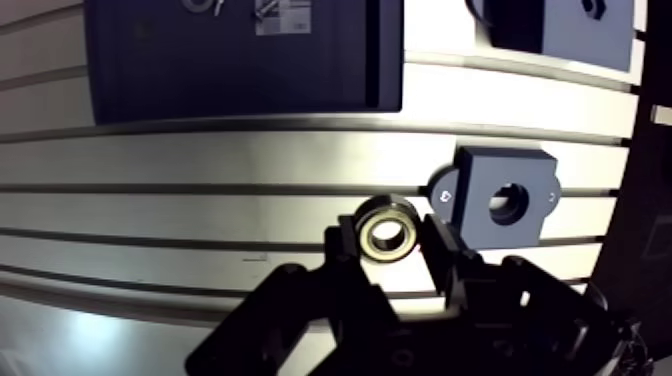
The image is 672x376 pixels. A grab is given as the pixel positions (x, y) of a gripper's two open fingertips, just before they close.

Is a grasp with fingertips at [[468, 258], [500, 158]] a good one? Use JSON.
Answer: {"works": false, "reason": "finger_hits_object"}

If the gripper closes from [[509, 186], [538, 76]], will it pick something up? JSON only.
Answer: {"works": false, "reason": "finger_hits_object"}

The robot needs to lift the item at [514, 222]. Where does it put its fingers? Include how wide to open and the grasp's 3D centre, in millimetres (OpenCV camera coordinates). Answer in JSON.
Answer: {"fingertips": [[476, 244], [495, 138]], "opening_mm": 90, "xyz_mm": [128, 2, 279]}

